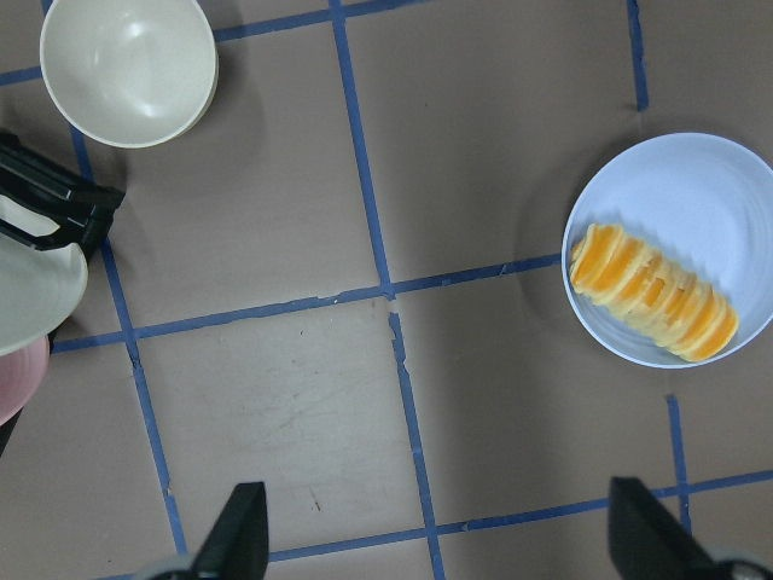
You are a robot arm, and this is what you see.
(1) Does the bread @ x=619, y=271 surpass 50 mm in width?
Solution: Yes
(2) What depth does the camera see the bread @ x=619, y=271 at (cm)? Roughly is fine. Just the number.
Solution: 45
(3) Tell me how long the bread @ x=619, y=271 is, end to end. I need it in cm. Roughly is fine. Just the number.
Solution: 15
